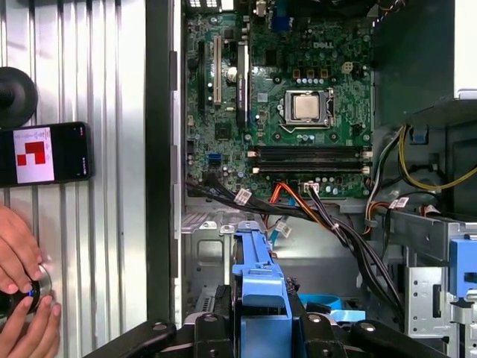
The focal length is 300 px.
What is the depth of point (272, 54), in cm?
38.6
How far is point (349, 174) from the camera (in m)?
0.389
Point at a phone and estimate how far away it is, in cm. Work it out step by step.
Pixel: (39, 154)
Endpoints: (42, 125), (47, 183)
Apparent size = sqrt((47 - 42)**2 + (183 - 125)**2) = 58 px
Real size ~ 7.8 cm
Distance = focal length * real size / apparent size = 300 * 7.8 / 58 = 40.3 cm
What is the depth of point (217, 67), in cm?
37.9
